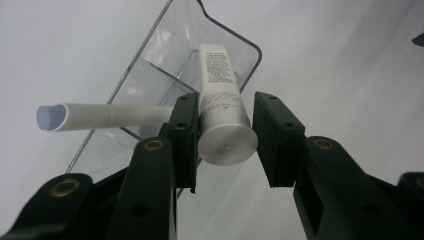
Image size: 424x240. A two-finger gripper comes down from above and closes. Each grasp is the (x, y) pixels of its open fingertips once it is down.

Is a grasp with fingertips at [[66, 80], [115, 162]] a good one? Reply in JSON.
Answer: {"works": true}

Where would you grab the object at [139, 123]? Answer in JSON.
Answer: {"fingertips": [[70, 155], [142, 83]]}

